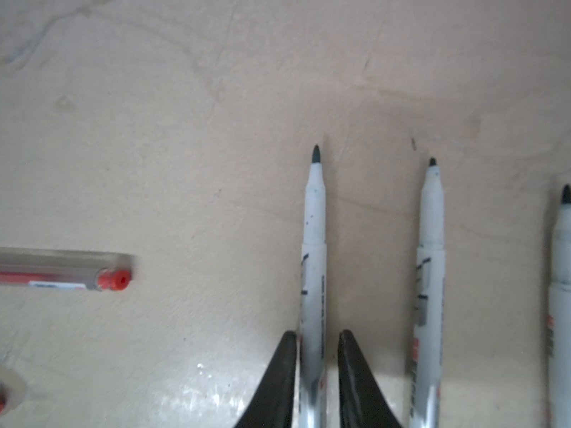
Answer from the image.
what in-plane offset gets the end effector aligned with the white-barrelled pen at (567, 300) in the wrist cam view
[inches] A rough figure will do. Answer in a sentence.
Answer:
Centering the claw on the white-barrelled pen at (567, 300) means moving it 4 inches right and 1 inch up.
